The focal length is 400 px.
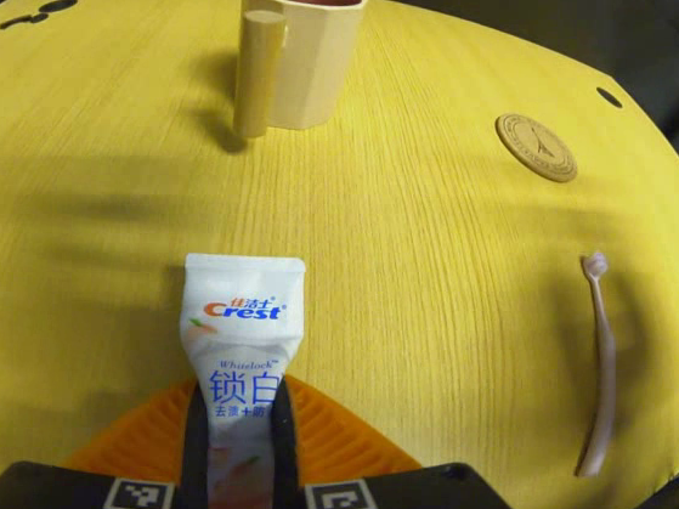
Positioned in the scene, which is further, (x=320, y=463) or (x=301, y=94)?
(x=301, y=94)

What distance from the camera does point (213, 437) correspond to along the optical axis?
114 mm

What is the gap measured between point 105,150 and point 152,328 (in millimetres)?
137

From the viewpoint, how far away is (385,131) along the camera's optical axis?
276 millimetres

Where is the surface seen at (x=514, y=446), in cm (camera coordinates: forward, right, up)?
(17.3, 10.2, -11.8)

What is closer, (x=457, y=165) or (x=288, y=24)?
(x=288, y=24)

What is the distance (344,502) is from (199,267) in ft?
0.365

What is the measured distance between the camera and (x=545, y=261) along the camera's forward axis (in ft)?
0.813

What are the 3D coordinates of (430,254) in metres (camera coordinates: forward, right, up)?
(0.224, 0.054, -0.001)

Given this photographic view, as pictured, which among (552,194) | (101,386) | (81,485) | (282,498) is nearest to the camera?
(81,485)

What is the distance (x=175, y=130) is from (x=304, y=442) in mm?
222

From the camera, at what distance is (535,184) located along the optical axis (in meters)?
0.294

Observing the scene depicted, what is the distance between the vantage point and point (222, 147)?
228mm

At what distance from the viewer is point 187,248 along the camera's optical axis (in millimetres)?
186

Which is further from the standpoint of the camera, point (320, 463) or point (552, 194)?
point (552, 194)

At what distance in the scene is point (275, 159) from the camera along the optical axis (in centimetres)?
23.3

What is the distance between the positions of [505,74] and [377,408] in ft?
1.459

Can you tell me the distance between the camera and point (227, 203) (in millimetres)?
207

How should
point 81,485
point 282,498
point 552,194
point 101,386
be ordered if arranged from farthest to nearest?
point 552,194
point 101,386
point 282,498
point 81,485

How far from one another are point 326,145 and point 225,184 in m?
0.079

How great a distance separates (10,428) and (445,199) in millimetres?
285

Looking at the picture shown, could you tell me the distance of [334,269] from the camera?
203 millimetres

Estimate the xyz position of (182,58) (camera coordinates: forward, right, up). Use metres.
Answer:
(0.272, -0.126, 0.190)
